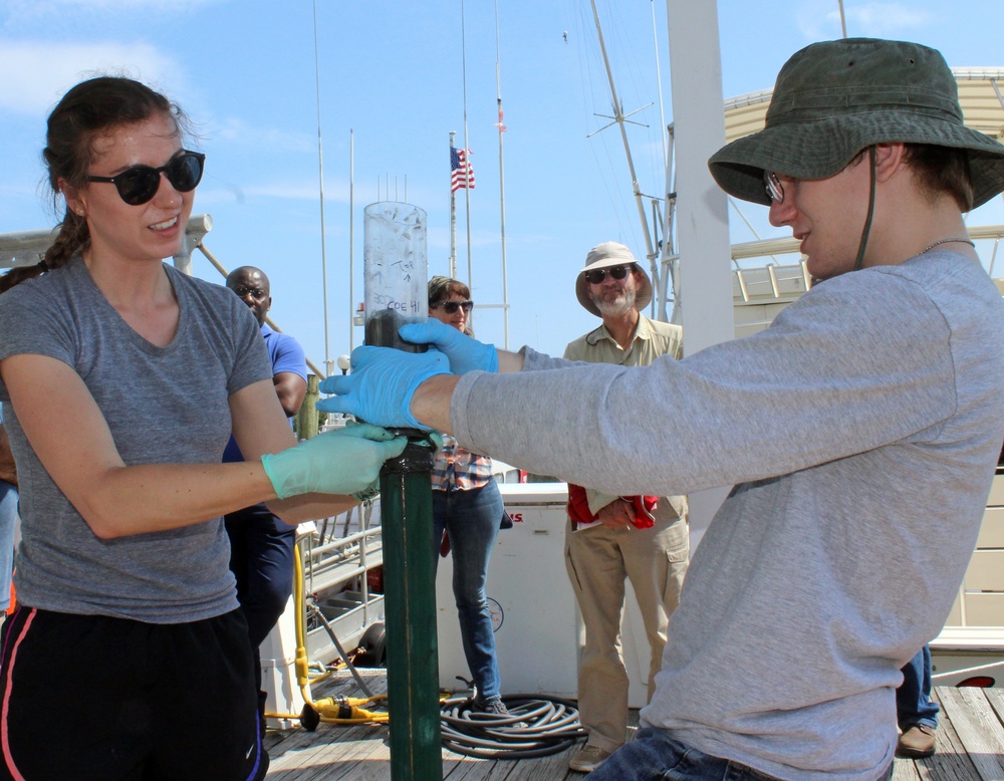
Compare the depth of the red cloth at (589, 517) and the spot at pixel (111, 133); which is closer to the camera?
the spot at pixel (111, 133)
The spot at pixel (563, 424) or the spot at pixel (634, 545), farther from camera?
the spot at pixel (634, 545)
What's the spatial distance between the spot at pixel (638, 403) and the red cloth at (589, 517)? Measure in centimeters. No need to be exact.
235 centimetres
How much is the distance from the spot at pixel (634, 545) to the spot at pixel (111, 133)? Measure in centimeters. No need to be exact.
241 centimetres
